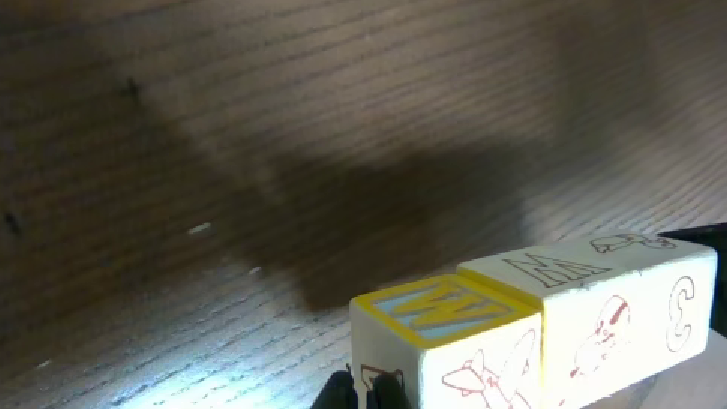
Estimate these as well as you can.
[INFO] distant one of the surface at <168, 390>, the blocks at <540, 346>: surface at <168, 390>
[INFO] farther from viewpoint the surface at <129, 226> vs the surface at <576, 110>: surface at <576, 110>
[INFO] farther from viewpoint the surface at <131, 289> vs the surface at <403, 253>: surface at <403, 253>
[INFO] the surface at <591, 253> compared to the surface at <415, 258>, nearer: surface at <591, 253>
